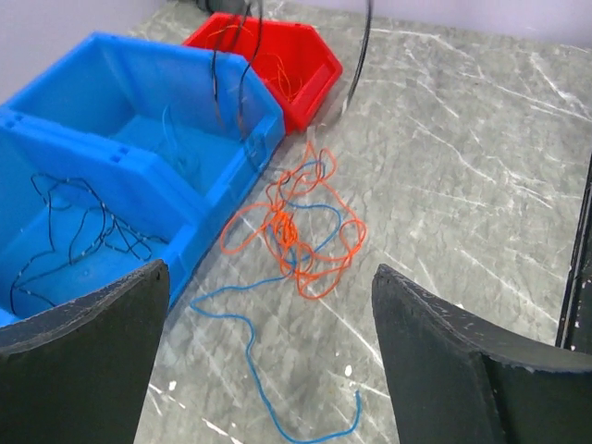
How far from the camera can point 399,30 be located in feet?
1.945

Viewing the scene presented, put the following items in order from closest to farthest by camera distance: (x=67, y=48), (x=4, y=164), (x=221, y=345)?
(x=221, y=345) < (x=4, y=164) < (x=67, y=48)

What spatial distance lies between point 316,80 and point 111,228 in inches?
11.23

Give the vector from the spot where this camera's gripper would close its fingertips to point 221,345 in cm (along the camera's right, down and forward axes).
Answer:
(-5.4, 8.6, 18.7)

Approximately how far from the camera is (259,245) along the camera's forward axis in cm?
39.2

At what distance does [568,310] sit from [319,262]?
208 mm

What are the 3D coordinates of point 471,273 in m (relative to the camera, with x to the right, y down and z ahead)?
(0.154, 0.045, 0.353)

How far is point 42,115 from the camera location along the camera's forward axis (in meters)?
0.414

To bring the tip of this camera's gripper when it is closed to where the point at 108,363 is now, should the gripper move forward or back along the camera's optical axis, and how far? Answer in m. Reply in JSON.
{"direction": "back", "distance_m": 0.052}

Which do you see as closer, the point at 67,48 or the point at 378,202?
the point at 378,202

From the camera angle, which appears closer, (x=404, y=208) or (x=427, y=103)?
(x=404, y=208)

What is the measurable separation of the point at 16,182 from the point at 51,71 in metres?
0.123

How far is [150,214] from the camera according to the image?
1.188 ft

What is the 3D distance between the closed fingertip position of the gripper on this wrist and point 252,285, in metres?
0.224

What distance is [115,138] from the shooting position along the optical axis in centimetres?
50.7

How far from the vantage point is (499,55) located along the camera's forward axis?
1.749 feet

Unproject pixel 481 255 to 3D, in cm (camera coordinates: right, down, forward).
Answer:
(16.7, 3.0, 36.1)

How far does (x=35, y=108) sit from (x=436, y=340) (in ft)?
1.519

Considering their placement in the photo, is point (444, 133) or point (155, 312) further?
point (444, 133)

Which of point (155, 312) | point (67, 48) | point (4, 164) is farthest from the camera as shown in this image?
point (67, 48)

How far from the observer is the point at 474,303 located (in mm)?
336

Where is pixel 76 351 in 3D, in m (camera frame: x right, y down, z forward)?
(-0.046, 0.027, 0.082)

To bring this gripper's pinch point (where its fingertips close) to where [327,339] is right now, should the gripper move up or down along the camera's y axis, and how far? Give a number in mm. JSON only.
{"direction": "down", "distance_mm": 79}

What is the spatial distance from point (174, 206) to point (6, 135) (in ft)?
0.650

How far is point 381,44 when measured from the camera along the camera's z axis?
57.5 centimetres

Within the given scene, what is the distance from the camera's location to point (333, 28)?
0.616 m

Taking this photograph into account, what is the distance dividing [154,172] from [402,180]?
0.248 meters
